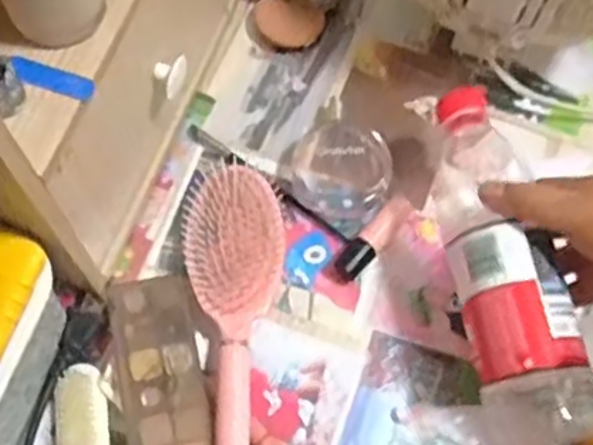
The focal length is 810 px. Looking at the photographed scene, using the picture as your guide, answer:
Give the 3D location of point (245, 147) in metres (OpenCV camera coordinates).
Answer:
(-0.036, -0.053, 0.573)

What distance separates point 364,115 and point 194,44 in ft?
0.425

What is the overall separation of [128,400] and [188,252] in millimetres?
100

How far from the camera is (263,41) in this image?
597mm

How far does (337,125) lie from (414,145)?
57 mm

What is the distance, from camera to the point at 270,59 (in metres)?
0.599

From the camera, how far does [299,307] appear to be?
0.542 meters

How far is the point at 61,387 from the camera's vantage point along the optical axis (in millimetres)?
503

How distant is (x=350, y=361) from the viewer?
530mm

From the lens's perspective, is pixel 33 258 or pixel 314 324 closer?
pixel 33 258

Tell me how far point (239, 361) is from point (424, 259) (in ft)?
0.475

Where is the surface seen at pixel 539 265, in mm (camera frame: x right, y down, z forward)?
(138, 24, 463)

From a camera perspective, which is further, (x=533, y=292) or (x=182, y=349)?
(x=182, y=349)

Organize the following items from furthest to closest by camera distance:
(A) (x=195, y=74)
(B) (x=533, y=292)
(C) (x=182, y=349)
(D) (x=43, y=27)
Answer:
(A) (x=195, y=74) → (C) (x=182, y=349) → (B) (x=533, y=292) → (D) (x=43, y=27)

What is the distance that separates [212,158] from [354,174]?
0.330 feet

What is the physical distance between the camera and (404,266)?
544 millimetres

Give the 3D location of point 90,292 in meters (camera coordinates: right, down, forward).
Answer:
(-0.134, 0.045, 0.521)

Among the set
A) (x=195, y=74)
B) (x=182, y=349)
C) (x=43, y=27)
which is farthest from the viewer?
(x=195, y=74)

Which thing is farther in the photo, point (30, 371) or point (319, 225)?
point (319, 225)

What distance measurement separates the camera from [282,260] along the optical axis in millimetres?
542

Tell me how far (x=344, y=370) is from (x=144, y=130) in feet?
0.664

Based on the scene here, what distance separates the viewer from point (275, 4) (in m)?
0.594

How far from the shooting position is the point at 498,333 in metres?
0.453
